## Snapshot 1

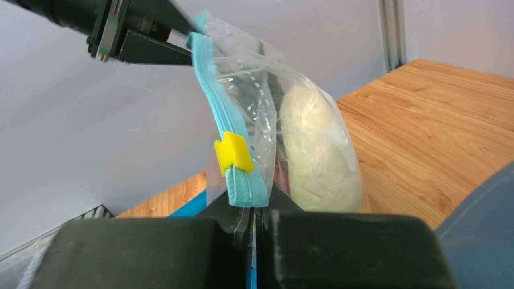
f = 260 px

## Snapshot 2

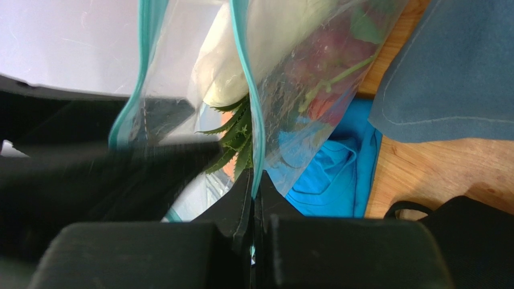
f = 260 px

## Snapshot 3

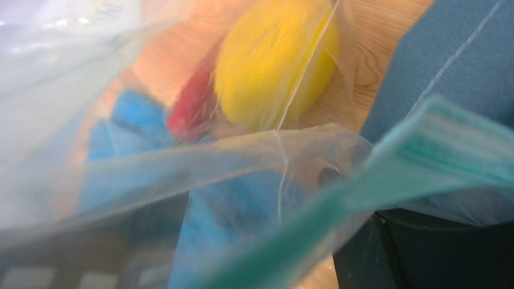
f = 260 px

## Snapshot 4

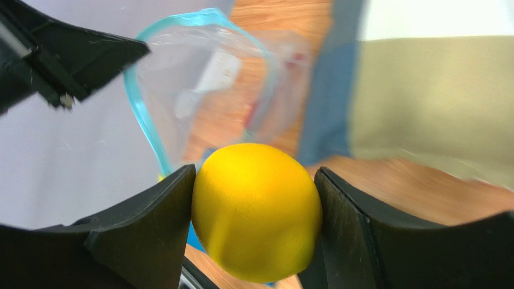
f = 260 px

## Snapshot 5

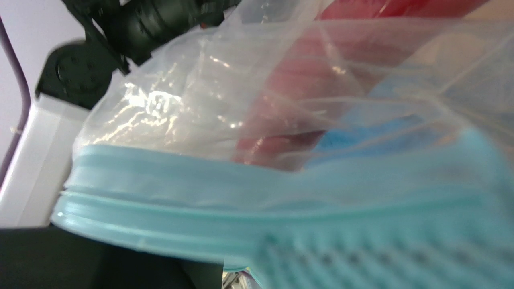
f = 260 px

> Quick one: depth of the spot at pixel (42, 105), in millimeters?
About 267 mm.
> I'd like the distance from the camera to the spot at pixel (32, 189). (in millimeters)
About 292 mm.
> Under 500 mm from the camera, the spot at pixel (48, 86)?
Yes.
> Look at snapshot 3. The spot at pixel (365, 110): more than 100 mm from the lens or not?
Yes.
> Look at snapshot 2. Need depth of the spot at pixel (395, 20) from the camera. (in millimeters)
About 212 mm.
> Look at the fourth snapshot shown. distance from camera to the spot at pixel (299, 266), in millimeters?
About 110 mm.
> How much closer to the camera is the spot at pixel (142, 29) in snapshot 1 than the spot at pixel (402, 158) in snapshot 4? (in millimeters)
186 mm.
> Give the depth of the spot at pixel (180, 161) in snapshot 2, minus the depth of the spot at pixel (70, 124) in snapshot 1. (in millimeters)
-350 mm.
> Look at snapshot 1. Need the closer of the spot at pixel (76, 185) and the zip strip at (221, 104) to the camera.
The zip strip at (221, 104).
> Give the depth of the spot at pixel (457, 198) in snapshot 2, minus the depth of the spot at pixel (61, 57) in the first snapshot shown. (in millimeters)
-223 mm.
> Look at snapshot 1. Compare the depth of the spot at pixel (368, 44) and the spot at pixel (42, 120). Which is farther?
The spot at pixel (368, 44).
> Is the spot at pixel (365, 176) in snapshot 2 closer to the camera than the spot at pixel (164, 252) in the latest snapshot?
No.
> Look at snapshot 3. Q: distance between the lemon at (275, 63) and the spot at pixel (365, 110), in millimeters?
About 65 mm.
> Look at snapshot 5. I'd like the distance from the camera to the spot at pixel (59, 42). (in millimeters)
About 414 mm.
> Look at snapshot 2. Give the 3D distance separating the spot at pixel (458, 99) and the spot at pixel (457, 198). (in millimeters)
About 112 mm.
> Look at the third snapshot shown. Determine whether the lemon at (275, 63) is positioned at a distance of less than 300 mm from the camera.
Yes.
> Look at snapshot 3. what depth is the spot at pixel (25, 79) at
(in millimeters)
About 333 mm.
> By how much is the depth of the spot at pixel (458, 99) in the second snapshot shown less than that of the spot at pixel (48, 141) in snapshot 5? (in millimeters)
156 mm.
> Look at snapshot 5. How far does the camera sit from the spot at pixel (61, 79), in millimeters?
About 260 mm.
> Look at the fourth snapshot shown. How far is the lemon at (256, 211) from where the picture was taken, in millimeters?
About 107 mm.
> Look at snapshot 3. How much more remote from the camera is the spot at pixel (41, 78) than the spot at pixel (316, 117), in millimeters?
About 154 mm.
